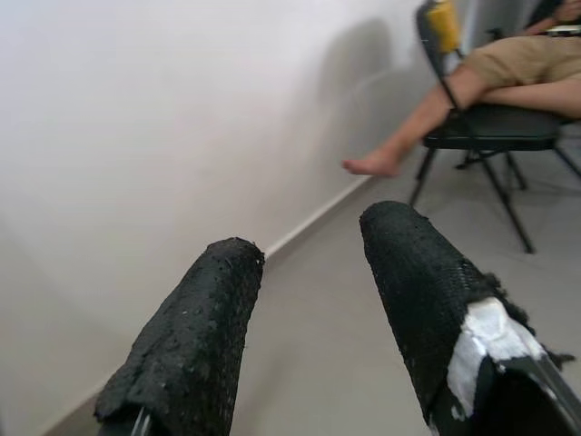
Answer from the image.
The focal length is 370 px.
How far from the camera would you say the spot at pixel (421, 23) is in mm? A rough figure will do.
Answer: Roughly 935 millimetres.
how far away is the spot at pixel (563, 103) from the camera in this shot
(Unit: mm) A rough figure will do.
Answer: Roughly 1001 millimetres.
Give me the depth of the spot at pixel (350, 190). (Unit: mm) A rough figure will do.
Answer: Roughly 1386 millimetres.
Please compute the straight-line distance between the spot at pixel (523, 58) and the spot at pixel (563, 103). (Unit: mm) A rough figure will do.
Answer: Roughly 198 millimetres.
Work out how far the spot at pixel (523, 58) is from the camera's viewpoint. (Unit: mm) A rough figure will do.
Answer: Roughly 1101 millimetres.
What's the distance between the spot at pixel (300, 235) and the spot at pixel (210, 135) in mm? A rough figure will do.
Answer: Roughly 505 millimetres.
Tell me how far into the scene the spot at pixel (210, 135) sits, measured from the camera. (Unit: mm) A rough figure will do.
Answer: Roughly 857 millimetres.
1600 millimetres — is the spot at pixel (300, 235) closer than that to the camera?
Answer: Yep.
